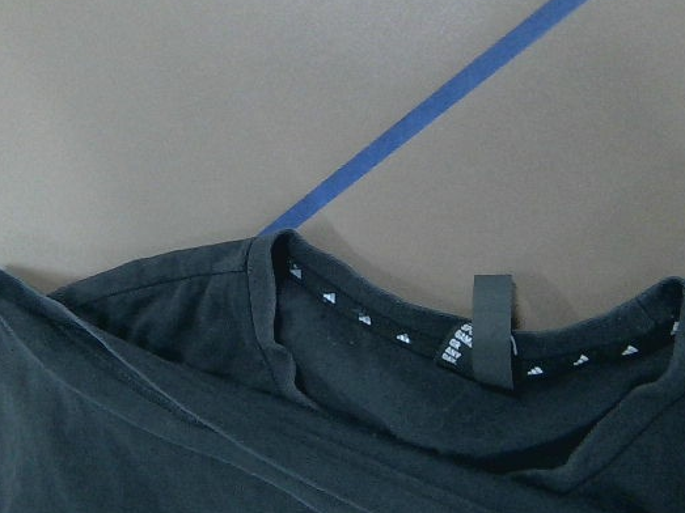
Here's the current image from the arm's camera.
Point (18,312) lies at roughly 13 in from the camera.
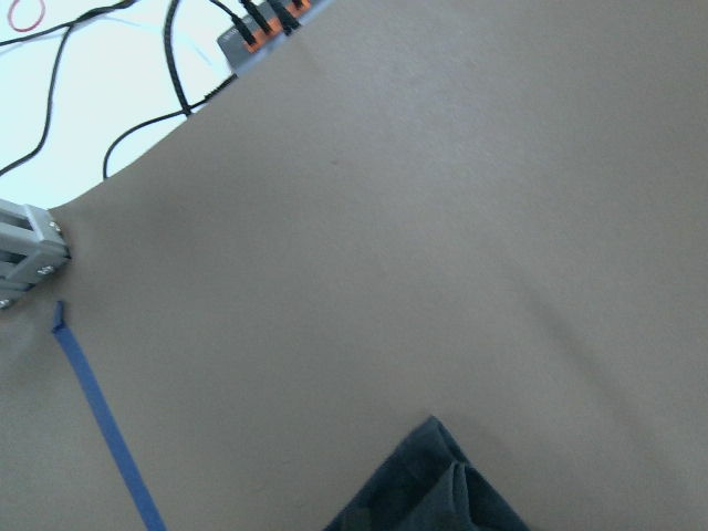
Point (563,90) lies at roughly 10 in from the camera.
